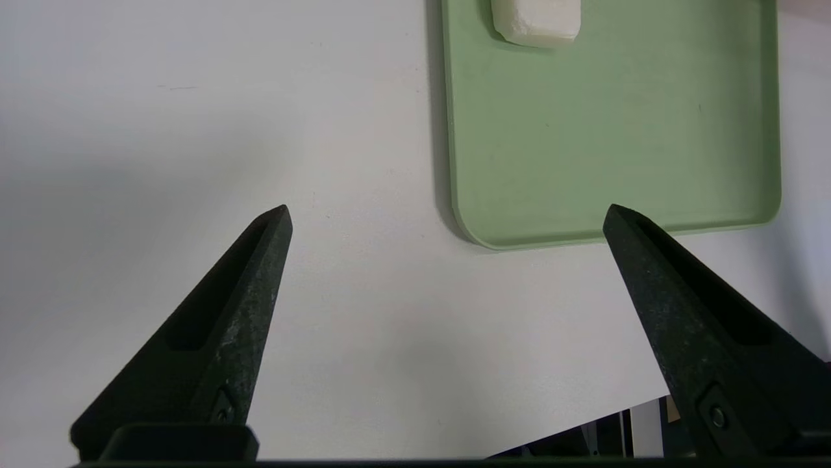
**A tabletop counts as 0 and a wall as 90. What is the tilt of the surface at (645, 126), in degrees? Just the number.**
0

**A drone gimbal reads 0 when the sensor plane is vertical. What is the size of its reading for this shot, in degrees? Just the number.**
65

